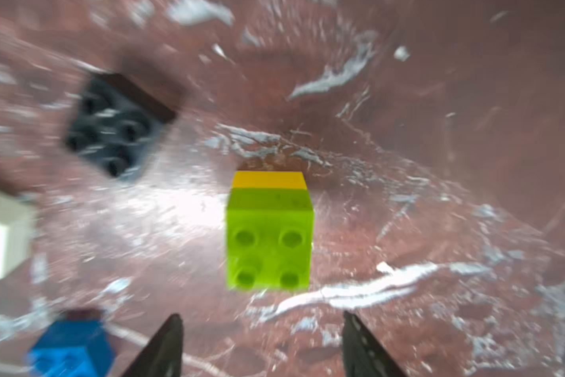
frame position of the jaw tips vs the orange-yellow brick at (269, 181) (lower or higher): Lower.
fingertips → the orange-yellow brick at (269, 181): 5.3 centimetres.
